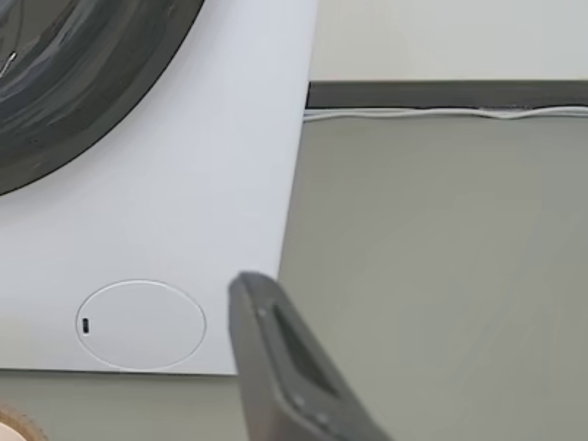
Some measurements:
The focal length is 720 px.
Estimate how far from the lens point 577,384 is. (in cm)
71.6 cm
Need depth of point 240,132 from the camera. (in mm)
489 mm
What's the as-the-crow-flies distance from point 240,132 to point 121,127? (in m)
0.079 m
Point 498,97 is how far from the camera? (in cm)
109.6 cm
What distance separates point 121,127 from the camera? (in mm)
468 mm
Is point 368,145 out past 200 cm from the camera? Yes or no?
no
